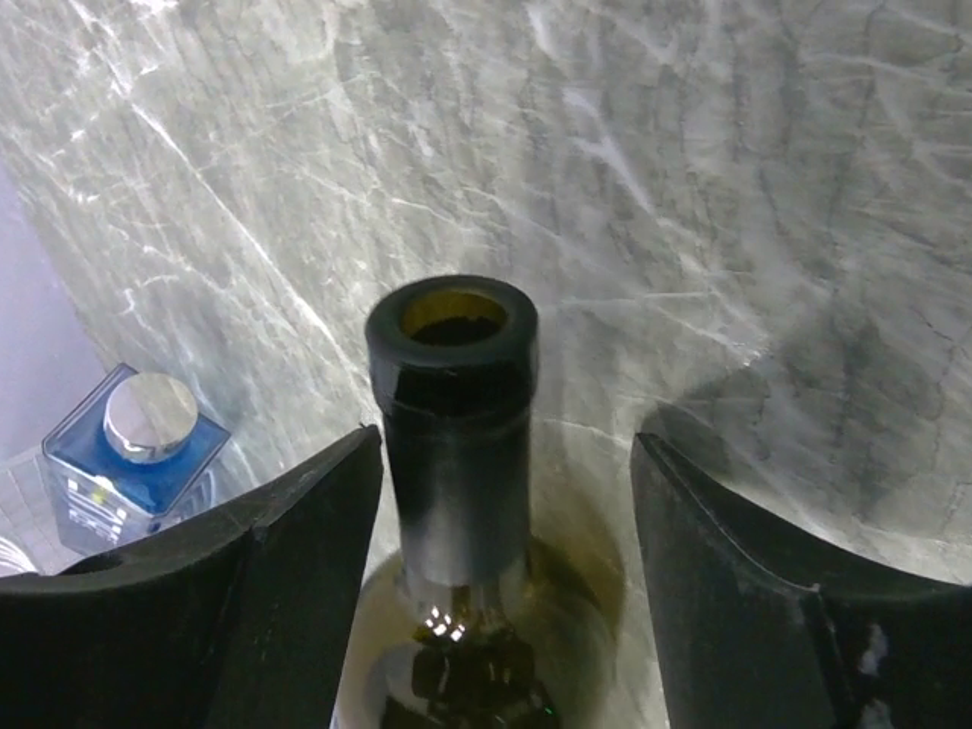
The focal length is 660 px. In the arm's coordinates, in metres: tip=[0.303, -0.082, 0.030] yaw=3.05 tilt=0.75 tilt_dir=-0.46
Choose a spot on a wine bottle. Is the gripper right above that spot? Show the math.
Wine bottle: pixel (480, 641)
Spot straight below the gripper: (506, 444)
Gap right in the picture ~ 0.015 m (measured parallel to the ground, though from here the point appears left of the landing spot)
Gap up in the picture ~ -0.033 m
Picture right, in the arm's axes = (cos(yaw), sin(yaw)) = (cos(3.05), sin(3.05)) = (-0.996, 0.091)
Picture up, in the arm's axes = (-sin(yaw), cos(yaw)) = (-0.091, -0.996)
Move = gap right * picture right + gap up * picture up = 0.015 * (-0.996, 0.091) + (-0.033) * (-0.091, -0.996) = (-0.012, 0.034) m
Target = tip + move = (0.303, -0.082) + (-0.012, 0.034) = (0.291, -0.048) m
Length of the move = sqrt((-0.012)**2 + 0.034**2) = 0.036 m
Lined up (within 0.02 m)? 0.036 >= 0.02, so no
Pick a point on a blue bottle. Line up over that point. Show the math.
Blue bottle: pixel (132, 447)
Spot straight below the gripper: (506, 444)
Gap right in the picture ~ -0.183 m
Gap up in the picture ~ -0.086 m
Picture right, in the arm's axes = (cos(yaw), sin(yaw)) = (cos(3.05), sin(3.05)) = (-0.996, 0.091)
Picture up, in the arm's axes = (-sin(yaw), cos(yaw)) = (-0.091, -0.996)
Move = gap right * picture right + gap up * picture up = -0.183 * (-0.996, 0.091) + (-0.086) * (-0.091, -0.996) = (0.190, 0.069) m
Target = tip + move = (0.303, -0.082) + (0.190, 0.069) = (0.493, -0.013) m
Length of the move = sqrt(0.190**2 + 0.069**2) = 0.202 m
Lined up to begin with (within 0.02 m)? 0.202 >= 0.02, so no
